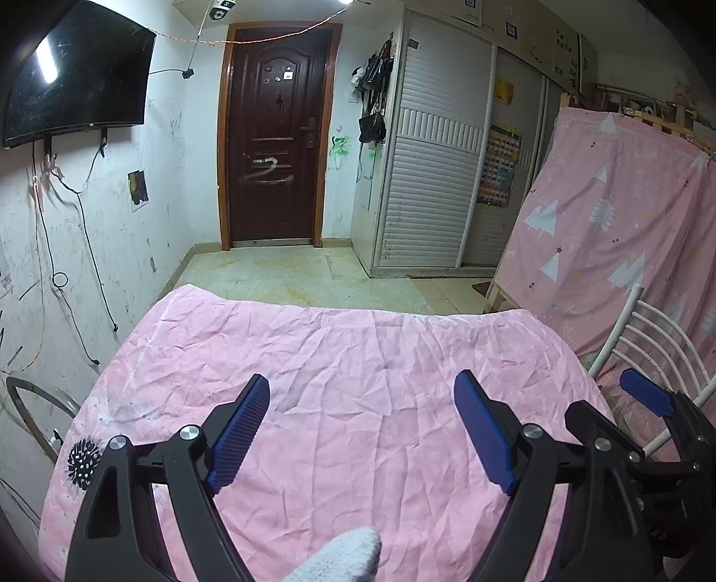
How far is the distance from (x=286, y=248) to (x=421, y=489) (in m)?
2.350

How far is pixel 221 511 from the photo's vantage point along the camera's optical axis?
131 millimetres

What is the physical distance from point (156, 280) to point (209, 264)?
597mm

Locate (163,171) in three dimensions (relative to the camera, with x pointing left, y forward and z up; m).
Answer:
(1.312, 1.325, 0.894)

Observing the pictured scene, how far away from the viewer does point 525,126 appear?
5.221 feet

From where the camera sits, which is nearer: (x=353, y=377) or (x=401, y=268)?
(x=353, y=377)

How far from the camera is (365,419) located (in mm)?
219

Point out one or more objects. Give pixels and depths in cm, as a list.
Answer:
- pink-sheeted desk (358, 358): 27.8 cm

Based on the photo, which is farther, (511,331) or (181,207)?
(181,207)

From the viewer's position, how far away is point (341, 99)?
1.728 meters

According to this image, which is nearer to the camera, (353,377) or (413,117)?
(353,377)

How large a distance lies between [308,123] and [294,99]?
0.814 feet

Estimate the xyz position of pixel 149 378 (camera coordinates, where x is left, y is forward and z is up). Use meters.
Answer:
(0.207, 0.207, -0.072)

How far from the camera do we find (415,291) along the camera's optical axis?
194.5 centimetres

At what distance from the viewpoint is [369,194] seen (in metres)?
1.863

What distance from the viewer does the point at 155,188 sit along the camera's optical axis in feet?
4.162

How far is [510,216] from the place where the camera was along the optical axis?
80.65 inches

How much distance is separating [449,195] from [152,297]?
2099 mm
